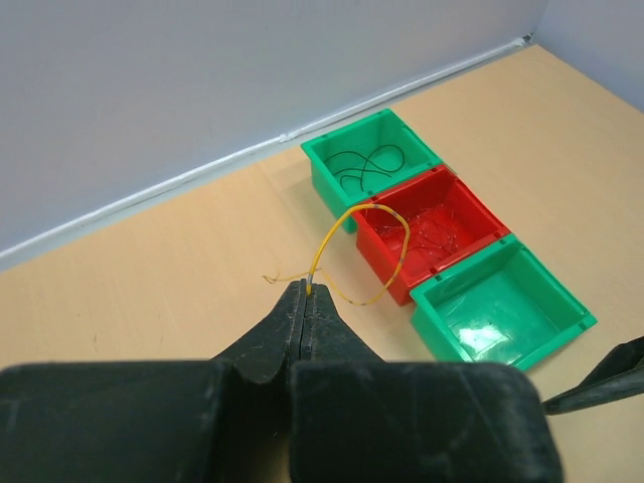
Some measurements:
- the spot at (240, 458) camera range: 2 inches
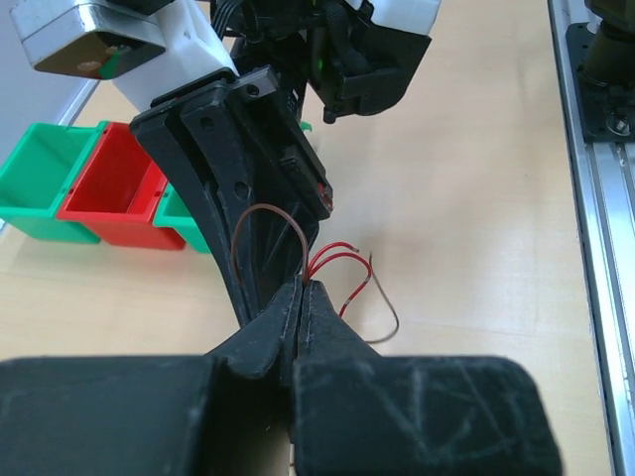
- the spot at (484, 228) camera range: 16 inches
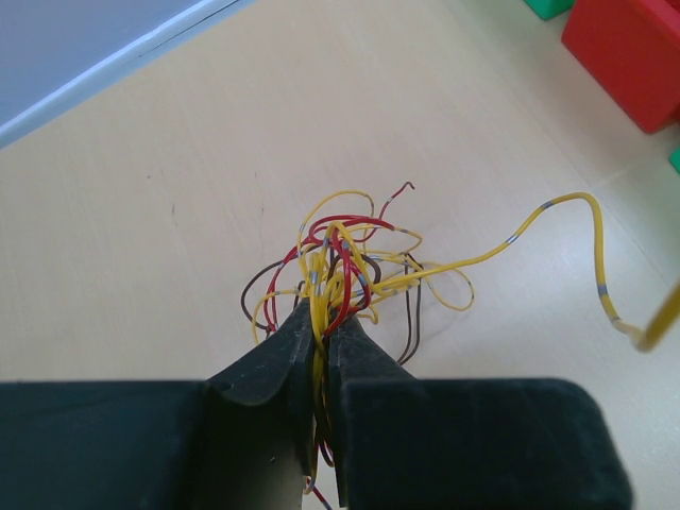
- the spot at (463, 135) camera range: 12 inches
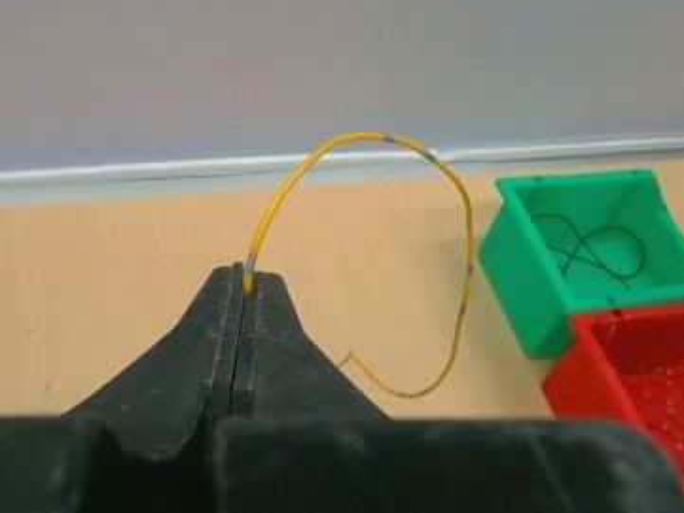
- the spot at (630, 23) camera range: 25 inches
